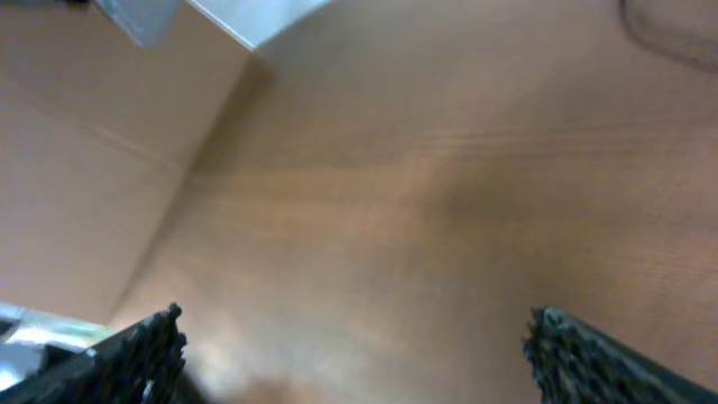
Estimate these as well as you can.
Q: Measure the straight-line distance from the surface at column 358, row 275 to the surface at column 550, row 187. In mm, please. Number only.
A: 175
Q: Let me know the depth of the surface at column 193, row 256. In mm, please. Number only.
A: 651
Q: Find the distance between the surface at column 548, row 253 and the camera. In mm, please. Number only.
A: 225
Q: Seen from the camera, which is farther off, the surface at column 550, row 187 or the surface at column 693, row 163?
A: surface at column 550, row 187
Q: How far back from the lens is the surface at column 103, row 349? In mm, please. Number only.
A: 71
